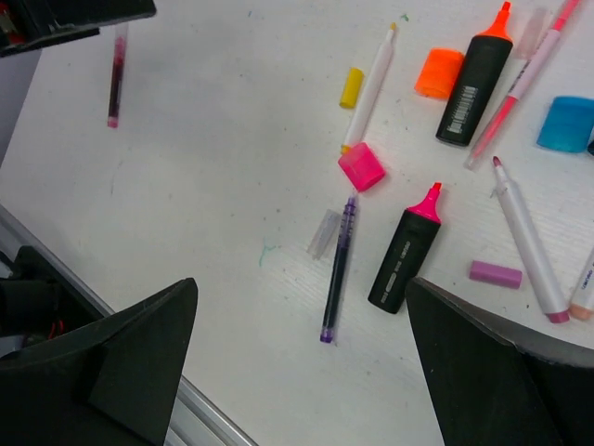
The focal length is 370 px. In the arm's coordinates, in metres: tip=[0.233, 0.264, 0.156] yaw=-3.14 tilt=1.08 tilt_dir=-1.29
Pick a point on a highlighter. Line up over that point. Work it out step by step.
Highlighter: pixel (419, 223)
Where the gripper would land: (384, 274)
Gap right in the picture ≈ 0.027 m
Gap up in the picture ≈ 0.035 m
Picture right, in the arm's axes = (cos(yaw), sin(yaw)) = (cos(-3.14), sin(-3.14)) = (-1.000, -0.002)
Picture up, in the arm's axes = (-sin(yaw), cos(yaw)) = (0.002, -1.000)
Move = gap right · picture right + gap up · picture up = 0.027 · (-1.000, -0.002) + 0.035 · (0.002, -1.000) = (-0.027, -0.035) m
Goal = tip + move = (0.233, 0.264) + (-0.027, -0.035) = (0.206, 0.229) m
Length of the move = √((-0.027)² + (-0.035)²) = 0.044 m
Lined up to begin with (within 0.02 m)? 0.044 ≥ 0.02, so no
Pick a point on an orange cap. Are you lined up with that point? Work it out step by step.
Orange cap: pixel (436, 81)
Where the gripper would land: (384, 274)
Gap right in the picture ≈ 0.042 m
Gap up in the picture ≈ 0.139 m
Picture right, in the arm's axes = (cos(yaw), sin(yaw)) = (cos(-3.14), sin(-3.14)) = (-1.000, -0.002)
Picture up, in the arm's axes = (-sin(yaw), cos(yaw)) = (0.002, -1.000)
Move = gap right · picture right + gap up · picture up = 0.042 · (-1.000, -0.002) + 0.139 · (0.002, -1.000) = (-0.042, -0.139) m
Goal = tip + move = (0.233, 0.264) + (-0.042, -0.139) = (0.191, 0.125) m
Length of the move = √((-0.042)² + (-0.139)²) = 0.145 m
Lined up (within 0.02 m)? 0.145 ≥ 0.02, so no
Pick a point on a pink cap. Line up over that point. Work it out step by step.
Pink cap: pixel (359, 163)
Where the gripper would land: (384, 274)
Gap right in the picture ≈ -0.017 m
Gap up in the picture ≈ 0.085 m
Picture right, in the arm's axes = (cos(yaw), sin(yaw)) = (cos(-3.14), sin(-3.14)) = (-1.000, -0.002)
Picture up, in the arm's axes = (-sin(yaw), cos(yaw)) = (0.002, -1.000)
Move = gap right · picture right + gap up · picture up = -0.017 · (-1.000, -0.002) + 0.085 · (0.002, -1.000) = (0.017, -0.085) m
Goal = tip + move = (0.233, 0.264) + (0.017, -0.085) = (0.250, 0.179) m
Length of the move = √(0.017² + (-0.085)²) = 0.087 m
Lined up to begin with (within 0.02 m)? 0.087 ≥ 0.02, so no
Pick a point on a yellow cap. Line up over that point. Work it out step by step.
Yellow cap: pixel (355, 74)
Where the gripper would land: (384, 274)
Gap right in the picture ≈ -0.020 m
Gap up in the picture ≈ 0.161 m
Picture right, in the arm's axes = (cos(yaw), sin(yaw)) = (cos(-3.14), sin(-3.14)) = (-1.000, -0.002)
Picture up, in the arm's axes = (-sin(yaw), cos(yaw)) = (0.002, -1.000)
Move = gap right · picture right + gap up · picture up = -0.020 · (-1.000, -0.002) + 0.161 · (0.002, -1.000) = (0.020, -0.161) m
Goal = tip + move = (0.233, 0.264) + (0.020, -0.161) = (0.253, 0.103) m
Length of the move = √(0.020² + (-0.161)²) = 0.162 m
Lined up to begin with (within 0.02 m)? 0.162 ≥ 0.02, so no
